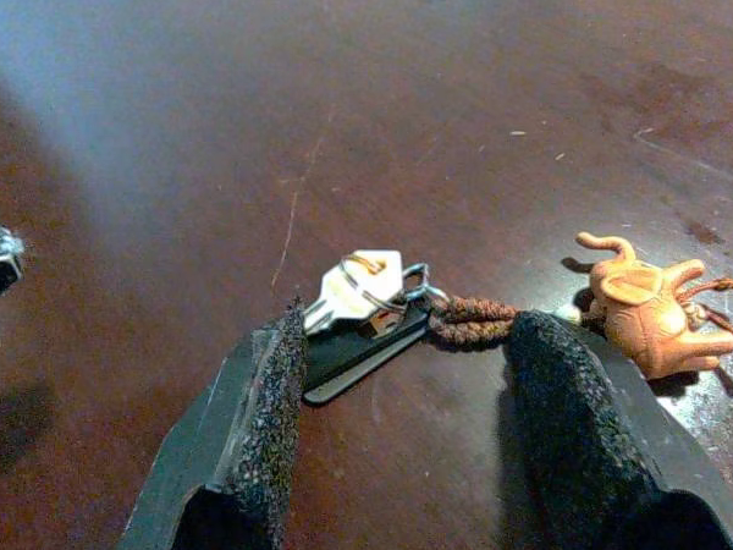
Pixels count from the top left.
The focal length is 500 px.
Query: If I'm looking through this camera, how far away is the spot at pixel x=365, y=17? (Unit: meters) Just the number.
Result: 0.201
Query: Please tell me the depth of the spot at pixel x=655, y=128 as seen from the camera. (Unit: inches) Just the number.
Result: 5.8
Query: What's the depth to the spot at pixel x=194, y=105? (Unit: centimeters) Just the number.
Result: 18.6
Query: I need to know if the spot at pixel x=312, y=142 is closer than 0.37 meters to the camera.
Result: Yes
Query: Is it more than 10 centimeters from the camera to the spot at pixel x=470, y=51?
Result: Yes
